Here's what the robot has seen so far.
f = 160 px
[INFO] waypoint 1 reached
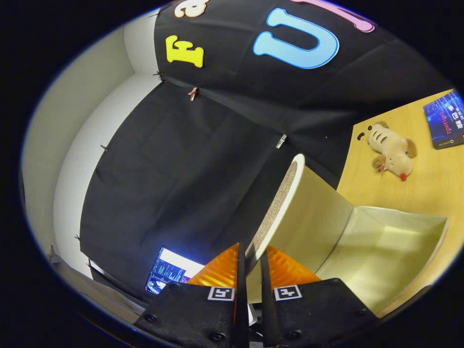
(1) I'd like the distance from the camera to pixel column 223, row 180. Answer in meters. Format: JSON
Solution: {"value_m": 0.951}
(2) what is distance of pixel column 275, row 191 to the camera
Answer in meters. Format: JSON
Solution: {"value_m": 0.943}
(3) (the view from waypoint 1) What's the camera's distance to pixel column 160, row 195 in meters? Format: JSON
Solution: {"value_m": 0.918}
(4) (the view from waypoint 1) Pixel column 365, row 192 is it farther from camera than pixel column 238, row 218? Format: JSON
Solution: {"value": false}
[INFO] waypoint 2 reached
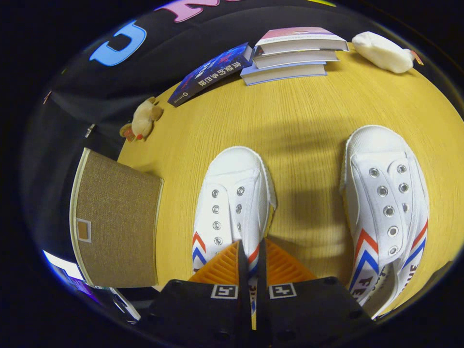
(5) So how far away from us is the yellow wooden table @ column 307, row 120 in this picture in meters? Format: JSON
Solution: {"value_m": 0.185}
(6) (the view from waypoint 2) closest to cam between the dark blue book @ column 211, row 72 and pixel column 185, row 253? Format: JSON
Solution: {"value": "pixel column 185, row 253"}
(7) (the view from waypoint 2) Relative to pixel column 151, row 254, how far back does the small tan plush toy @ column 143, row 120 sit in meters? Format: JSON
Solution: {"value_m": 0.194}
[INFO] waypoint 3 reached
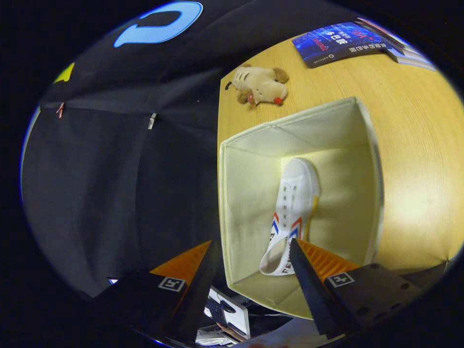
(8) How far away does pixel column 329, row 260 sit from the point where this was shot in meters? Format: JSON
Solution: {"value_m": 0.083}
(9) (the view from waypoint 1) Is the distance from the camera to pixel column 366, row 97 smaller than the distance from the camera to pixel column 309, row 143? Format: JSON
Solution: {"value": true}
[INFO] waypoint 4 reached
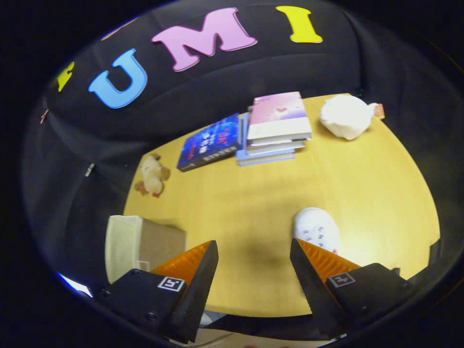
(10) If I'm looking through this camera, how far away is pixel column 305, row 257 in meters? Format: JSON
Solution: {"value_m": 0.097}
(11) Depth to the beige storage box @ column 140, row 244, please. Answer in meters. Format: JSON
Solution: {"value_m": 0.264}
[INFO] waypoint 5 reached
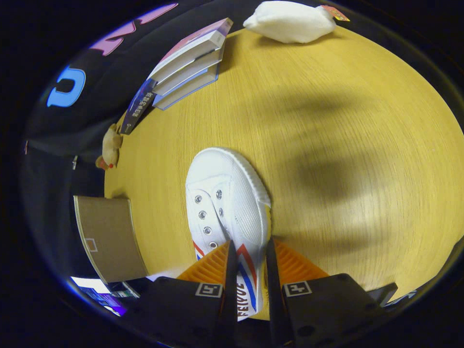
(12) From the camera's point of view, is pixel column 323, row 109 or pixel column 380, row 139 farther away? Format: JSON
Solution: {"value": "pixel column 323, row 109"}
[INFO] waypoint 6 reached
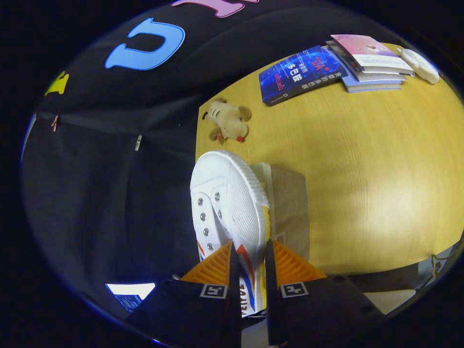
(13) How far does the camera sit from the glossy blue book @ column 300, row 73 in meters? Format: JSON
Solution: {"value_m": 0.323}
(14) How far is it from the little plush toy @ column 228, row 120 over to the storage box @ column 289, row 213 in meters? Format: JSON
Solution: {"value_m": 0.393}
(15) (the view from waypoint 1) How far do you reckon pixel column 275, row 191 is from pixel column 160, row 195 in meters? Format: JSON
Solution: {"value_m": 0.720}
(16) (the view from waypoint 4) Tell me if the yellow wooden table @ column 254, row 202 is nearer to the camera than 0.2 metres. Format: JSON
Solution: {"value": false}
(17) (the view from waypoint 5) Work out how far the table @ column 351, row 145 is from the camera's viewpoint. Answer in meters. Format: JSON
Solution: {"value_m": 0.115}
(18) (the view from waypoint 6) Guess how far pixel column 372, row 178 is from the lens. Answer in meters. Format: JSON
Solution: {"value_m": 0.230}
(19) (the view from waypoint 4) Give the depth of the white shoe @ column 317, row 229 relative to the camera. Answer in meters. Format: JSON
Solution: {"value_m": 0.237}
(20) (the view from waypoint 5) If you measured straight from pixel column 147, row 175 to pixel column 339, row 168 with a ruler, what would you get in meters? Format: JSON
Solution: {"value_m": 0.358}
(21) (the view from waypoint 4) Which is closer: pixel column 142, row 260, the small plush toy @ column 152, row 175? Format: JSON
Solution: {"value": "pixel column 142, row 260"}
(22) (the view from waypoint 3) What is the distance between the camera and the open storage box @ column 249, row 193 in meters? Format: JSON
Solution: {"value_m": 0.268}
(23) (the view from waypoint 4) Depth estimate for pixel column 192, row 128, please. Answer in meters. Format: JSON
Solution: {"value_m": 0.799}
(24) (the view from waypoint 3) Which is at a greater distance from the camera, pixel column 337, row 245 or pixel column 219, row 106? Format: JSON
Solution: {"value": "pixel column 219, row 106"}
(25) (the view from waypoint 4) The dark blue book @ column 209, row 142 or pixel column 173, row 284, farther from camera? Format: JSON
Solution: {"value": "dark blue book @ column 209, row 142"}
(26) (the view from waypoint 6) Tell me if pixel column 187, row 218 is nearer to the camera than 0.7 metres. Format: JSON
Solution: {"value": false}
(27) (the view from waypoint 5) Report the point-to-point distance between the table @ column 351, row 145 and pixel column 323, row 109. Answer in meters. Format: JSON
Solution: {"value_m": 0.054}
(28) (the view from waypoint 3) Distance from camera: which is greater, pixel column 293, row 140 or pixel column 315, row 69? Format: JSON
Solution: {"value": "pixel column 315, row 69"}
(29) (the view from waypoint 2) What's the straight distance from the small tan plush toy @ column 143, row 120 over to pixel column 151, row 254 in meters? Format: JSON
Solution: {"value_m": 0.450}
